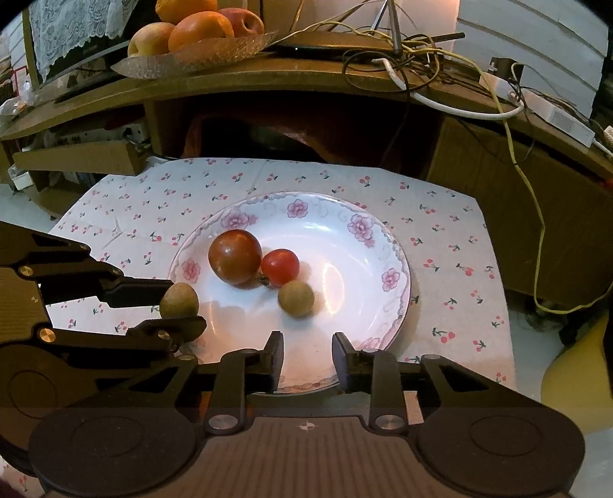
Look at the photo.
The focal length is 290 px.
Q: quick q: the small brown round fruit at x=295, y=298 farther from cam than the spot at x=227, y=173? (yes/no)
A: no
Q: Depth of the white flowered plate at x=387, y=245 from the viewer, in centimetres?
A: about 21.8 centimetres
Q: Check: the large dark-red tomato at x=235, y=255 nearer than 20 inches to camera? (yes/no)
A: yes
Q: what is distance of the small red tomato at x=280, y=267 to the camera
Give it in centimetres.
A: about 20.9 centimetres
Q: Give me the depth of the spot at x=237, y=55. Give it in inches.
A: about 10.7 inches
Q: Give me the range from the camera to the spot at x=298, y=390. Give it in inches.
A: about 5.8 inches
